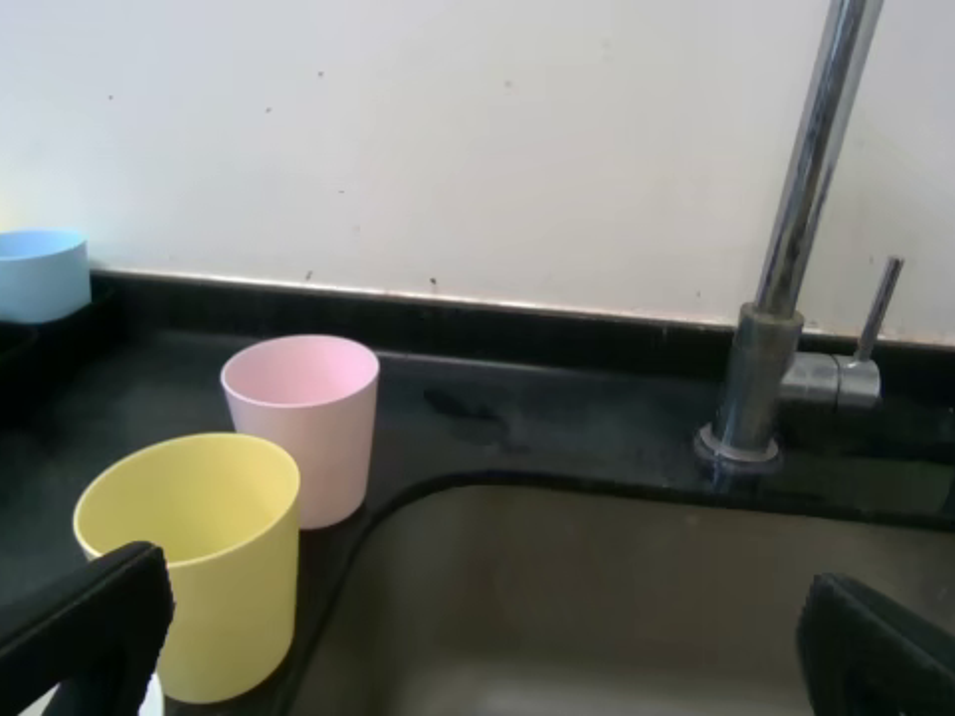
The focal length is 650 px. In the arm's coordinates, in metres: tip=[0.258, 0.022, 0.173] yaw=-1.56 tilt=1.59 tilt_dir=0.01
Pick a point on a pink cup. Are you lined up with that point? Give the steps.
Pink cup: pixel (299, 378)
Where the gripper would land, going straight down: below the picture
Offset right in the picture ≈ -0.106 m
Offset up in the picture ≈ 0.245 m
Picture right, in the arm's axes = (cos(yaw), sin(yaw)) = (cos(-1.56), sin(-1.56)) = (0.011, -1.000)
Picture up, in the arm's axes = (-sin(yaw), cos(yaw)) = (1.000, 0.011)
Move = offset right · picture right + offset up · picture up = -0.106 · (0.011, -1.000) + 0.245 · (1.000, 0.011) = (0.244, 0.109) m
New position = tip + move = (0.258, 0.022) + (0.244, 0.109) = (0.502, 0.131) m
Distance to move = √(0.244² + 0.109²) = 0.267 m
Lined up (within 0.02 m)? 0.267 ≥ 0.02, so no
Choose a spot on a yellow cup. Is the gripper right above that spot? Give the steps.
Yellow cup: pixel (197, 496)
Where the gripper would land, going straight down: below the picture
Offset right in the picture ≈ -0.125 m
Offset up in the picture ≈ 0.150 m
Picture right, in the arm's axes = (cos(yaw), sin(yaw)) = (cos(-1.56), sin(-1.56)) = (0.011, -1.000)
Picture up, in the arm's axes = (-sin(yaw), cos(yaw)) = (1.000, 0.011)
Move = offset right · picture right + offset up · picture up = -0.125 · (0.011, -1.000) + 0.150 · (1.000, 0.011) = (0.149, 0.127) m
New position = tip + move = (0.258, 0.022) + (0.149, 0.127) = (0.407, 0.149) m
Distance to move = √(0.149² + 0.127²) = 0.196 m
Lined up (within 0.02 m)? 0.196 ≥ 0.02, so no
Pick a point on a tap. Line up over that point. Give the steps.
Tap: pixel (776, 374)
Where the gripper would land, going straight down: below the picture
Offset right in the picture ≈ 0.170 m
Offset up in the picture ≈ 0.273 m
Picture right, in the arm's axes = (cos(yaw), sin(yaw)) = (cos(-1.56), sin(-1.56)) = (0.011, -1.000)
Picture up, in the arm's axes = (-sin(yaw), cos(yaw)) = (1.000, 0.011)
Move = offset right · picture right + offset up · picture up = 0.170 · (0.011, -1.000) + 0.273 · (1.000, 0.011) = (0.275, -0.167) m
New position = tip + move = (0.258, 0.022) + (0.275, -0.167) = (0.533, -0.145) m
Distance to move = √(0.275² + (-0.167)²) = 0.322 m
Lined up to begin with (within 0.02 m)? 0.322 ≥ 0.02, so no
